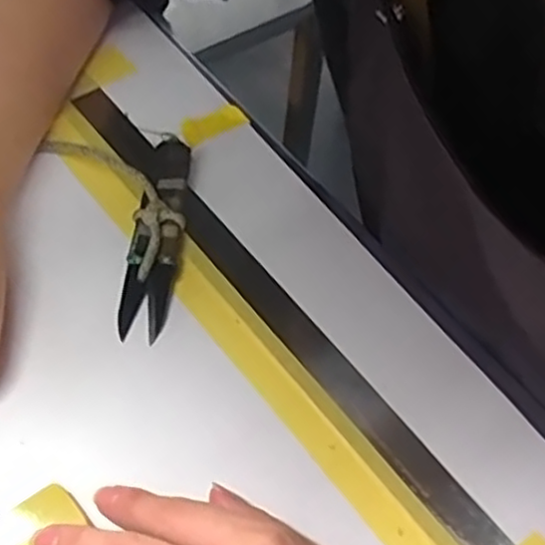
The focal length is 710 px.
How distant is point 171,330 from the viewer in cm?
31.9

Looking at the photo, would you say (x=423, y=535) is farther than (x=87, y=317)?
No

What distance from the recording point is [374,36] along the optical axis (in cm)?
29.9

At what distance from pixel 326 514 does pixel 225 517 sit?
6.3 cm

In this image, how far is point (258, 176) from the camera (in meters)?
0.381

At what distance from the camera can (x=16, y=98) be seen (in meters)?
0.345

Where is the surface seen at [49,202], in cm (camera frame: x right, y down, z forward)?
(-11.0, -3.3, 35.8)

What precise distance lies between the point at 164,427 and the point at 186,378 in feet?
0.083

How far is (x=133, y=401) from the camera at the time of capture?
0.983 ft

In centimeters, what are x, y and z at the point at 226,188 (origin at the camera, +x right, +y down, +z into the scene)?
(-2.4, -4.1, 37.3)

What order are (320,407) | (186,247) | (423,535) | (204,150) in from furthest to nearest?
(204,150) > (186,247) > (320,407) > (423,535)

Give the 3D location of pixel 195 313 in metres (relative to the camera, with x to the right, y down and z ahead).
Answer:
(-0.035, 0.019, 0.325)

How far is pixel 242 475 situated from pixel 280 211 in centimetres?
14.0

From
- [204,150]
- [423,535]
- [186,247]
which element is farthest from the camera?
[204,150]

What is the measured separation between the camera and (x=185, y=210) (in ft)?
1.135

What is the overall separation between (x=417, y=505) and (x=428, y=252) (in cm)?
10.9

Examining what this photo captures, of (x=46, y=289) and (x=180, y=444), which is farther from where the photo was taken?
(x=46, y=289)

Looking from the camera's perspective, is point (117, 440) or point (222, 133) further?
point (222, 133)

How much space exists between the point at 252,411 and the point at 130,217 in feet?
0.383

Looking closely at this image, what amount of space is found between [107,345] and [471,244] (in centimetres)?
15.8

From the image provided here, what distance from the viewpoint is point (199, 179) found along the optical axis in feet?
1.223

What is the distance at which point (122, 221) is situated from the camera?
1.154 ft

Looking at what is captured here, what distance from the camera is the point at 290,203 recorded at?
370 millimetres
